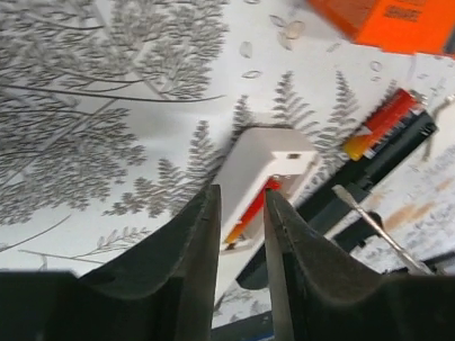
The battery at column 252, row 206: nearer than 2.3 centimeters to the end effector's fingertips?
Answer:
Nope
